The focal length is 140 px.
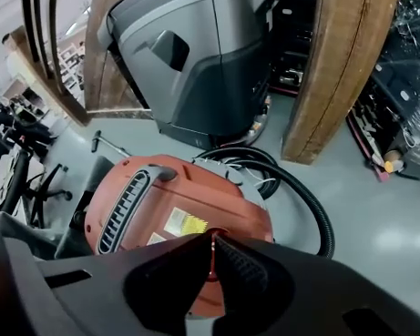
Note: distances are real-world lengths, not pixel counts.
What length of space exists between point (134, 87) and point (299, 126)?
3.128 feet

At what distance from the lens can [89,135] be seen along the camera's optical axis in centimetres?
113.3

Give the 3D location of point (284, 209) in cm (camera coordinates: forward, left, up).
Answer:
(54.6, -32.5, -18.5)

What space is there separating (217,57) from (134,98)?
31.65 inches

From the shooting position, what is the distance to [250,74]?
0.386m

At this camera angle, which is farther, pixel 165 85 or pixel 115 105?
pixel 115 105

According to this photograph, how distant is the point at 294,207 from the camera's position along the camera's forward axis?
1.765 feet

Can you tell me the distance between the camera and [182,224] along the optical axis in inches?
6.40

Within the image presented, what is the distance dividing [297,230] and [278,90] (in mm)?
898

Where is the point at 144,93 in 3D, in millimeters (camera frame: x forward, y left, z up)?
(587, 323, 364)

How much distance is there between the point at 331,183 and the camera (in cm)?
55.0

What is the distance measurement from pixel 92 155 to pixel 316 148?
154.5 centimetres

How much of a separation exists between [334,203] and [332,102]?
0.482 m

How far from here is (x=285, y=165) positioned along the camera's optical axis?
2.077 feet

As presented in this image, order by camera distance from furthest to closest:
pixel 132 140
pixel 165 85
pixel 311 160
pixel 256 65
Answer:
1. pixel 132 140
2. pixel 311 160
3. pixel 165 85
4. pixel 256 65

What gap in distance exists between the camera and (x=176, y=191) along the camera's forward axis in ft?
0.574

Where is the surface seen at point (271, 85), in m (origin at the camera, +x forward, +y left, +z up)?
(0.842, -0.442, 0.586)

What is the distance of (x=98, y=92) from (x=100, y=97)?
0.227 ft

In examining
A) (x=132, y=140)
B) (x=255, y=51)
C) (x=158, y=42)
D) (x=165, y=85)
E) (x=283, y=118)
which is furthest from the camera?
(x=132, y=140)

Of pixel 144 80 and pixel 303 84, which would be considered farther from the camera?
pixel 144 80

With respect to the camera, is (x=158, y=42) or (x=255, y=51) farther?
(x=255, y=51)

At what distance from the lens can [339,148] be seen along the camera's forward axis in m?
0.605

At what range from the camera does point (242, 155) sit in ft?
2.184
